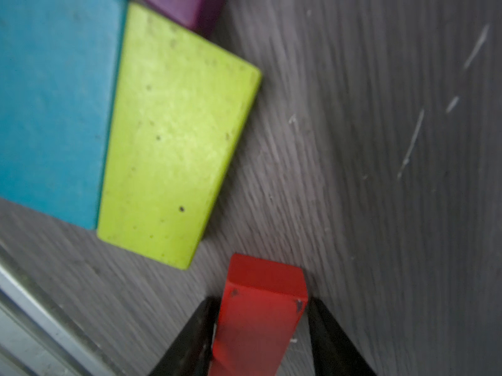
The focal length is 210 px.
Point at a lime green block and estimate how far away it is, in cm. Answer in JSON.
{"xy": [186, 88], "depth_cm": 5.0}
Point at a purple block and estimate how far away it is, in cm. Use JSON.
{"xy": [195, 14], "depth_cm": 4.6}
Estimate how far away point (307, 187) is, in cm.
7.2
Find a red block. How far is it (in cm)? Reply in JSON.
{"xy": [264, 300], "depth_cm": 7.5}
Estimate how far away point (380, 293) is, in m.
0.088
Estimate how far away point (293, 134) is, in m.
0.065
